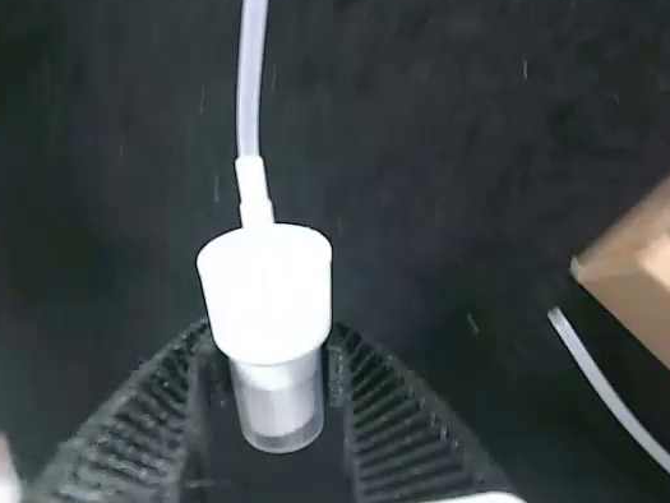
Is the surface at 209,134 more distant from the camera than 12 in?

nope

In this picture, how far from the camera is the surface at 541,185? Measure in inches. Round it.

About 7 in from the camera.

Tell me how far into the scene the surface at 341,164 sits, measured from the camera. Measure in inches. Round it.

Looks like 7 in.

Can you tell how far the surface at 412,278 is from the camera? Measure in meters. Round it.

Looks like 0.17 m.

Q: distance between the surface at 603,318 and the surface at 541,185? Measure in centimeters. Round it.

My estimate is 4 cm.

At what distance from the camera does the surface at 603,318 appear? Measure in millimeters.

163 mm.

